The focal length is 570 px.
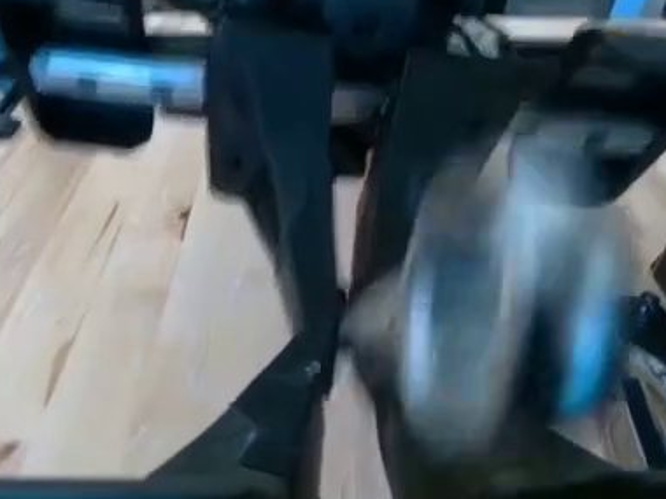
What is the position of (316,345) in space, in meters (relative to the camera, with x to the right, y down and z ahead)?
(-0.003, 0.017, 0.097)

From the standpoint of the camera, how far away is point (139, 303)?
0.321 m

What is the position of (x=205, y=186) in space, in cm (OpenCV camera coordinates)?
(-9.4, -4.6, 41.2)

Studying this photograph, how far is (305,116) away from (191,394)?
0.621 feet

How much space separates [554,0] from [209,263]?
298.3 cm

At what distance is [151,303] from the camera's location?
1.054 feet

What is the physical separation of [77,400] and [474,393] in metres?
0.249

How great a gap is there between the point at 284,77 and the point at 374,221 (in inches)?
1.56

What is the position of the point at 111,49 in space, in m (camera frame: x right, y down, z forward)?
(-0.060, -0.054, 0.150)

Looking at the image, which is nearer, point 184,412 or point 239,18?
point 239,18

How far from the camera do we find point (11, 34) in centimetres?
14.3

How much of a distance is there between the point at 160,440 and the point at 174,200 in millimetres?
190

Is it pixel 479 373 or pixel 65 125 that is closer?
pixel 479 373

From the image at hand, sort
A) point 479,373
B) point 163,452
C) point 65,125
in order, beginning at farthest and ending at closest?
1. point 163,452
2. point 65,125
3. point 479,373

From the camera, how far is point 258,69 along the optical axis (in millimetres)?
132

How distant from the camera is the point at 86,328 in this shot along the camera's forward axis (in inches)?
11.97

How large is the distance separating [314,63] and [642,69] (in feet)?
0.261

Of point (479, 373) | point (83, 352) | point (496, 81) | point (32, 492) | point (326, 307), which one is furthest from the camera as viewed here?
point (83, 352)

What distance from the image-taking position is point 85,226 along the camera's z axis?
37.1 centimetres

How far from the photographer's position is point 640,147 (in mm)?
160

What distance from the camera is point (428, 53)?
0.143 m

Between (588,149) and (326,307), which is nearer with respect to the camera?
(326,307)

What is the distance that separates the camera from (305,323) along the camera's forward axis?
11.8 cm
